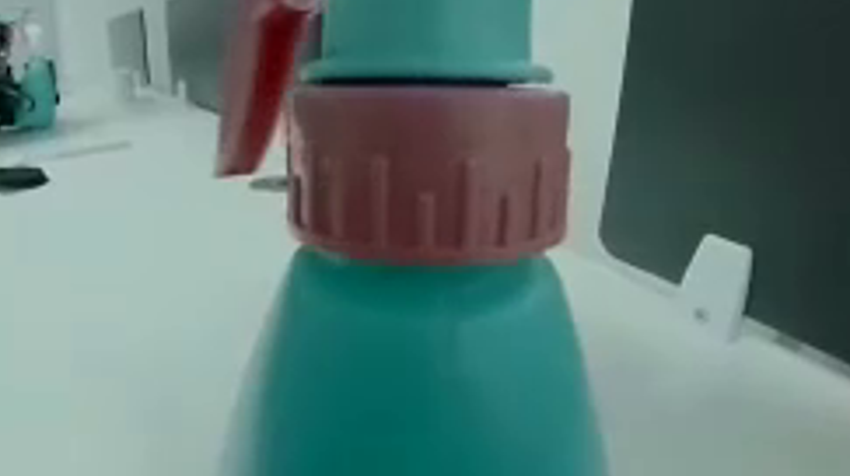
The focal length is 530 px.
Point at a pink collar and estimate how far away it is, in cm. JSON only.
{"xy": [431, 169], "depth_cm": 6.5}
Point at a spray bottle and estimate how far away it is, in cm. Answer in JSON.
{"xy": [411, 425], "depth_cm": 6.8}
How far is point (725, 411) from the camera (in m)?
0.229
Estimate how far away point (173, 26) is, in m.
1.074
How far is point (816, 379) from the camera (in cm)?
25.0
